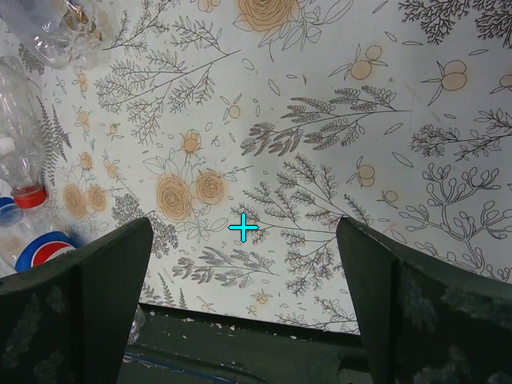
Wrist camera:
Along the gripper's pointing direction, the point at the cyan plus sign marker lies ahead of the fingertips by six centimetres.
